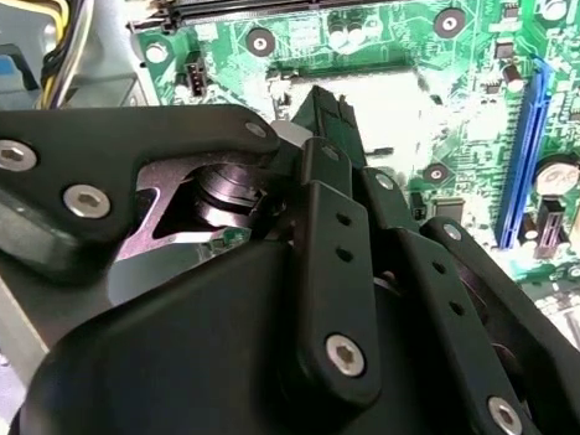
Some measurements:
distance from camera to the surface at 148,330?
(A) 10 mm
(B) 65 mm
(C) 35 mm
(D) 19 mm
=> (B)
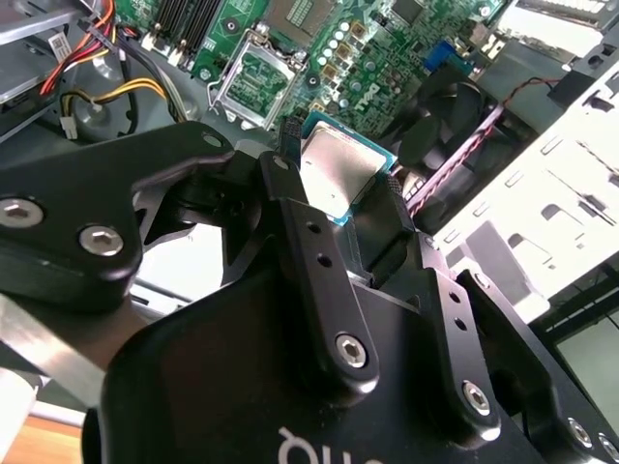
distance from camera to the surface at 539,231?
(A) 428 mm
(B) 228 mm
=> (A)
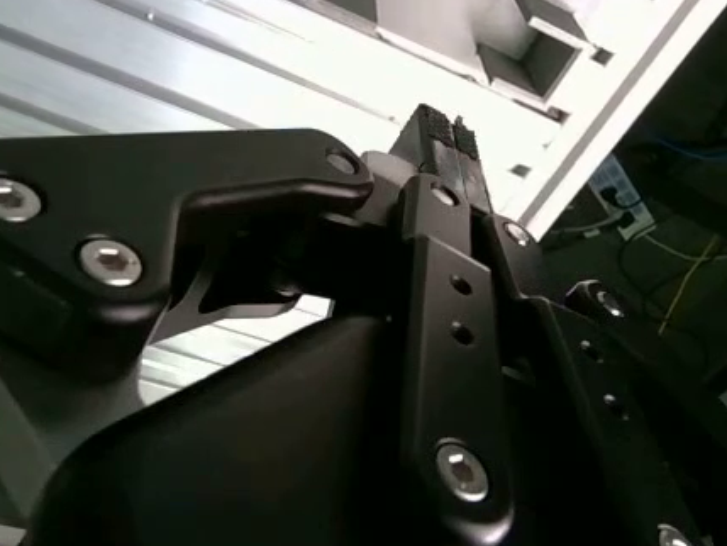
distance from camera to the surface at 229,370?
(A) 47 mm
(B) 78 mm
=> (B)
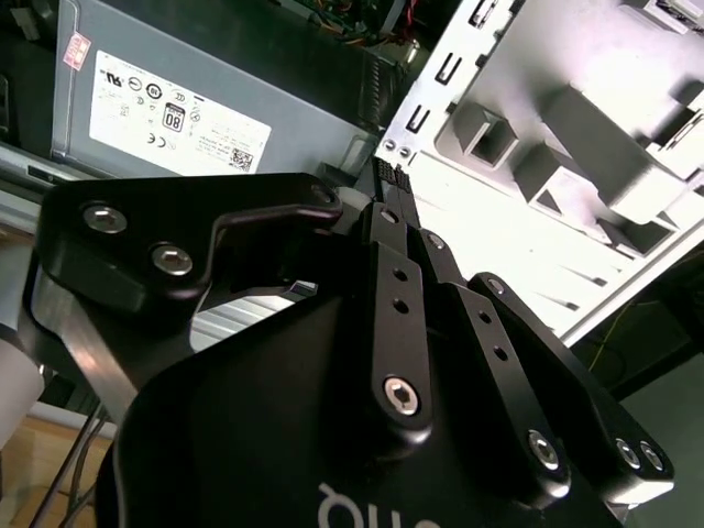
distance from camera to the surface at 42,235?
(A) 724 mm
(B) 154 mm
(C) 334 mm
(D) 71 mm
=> (D)
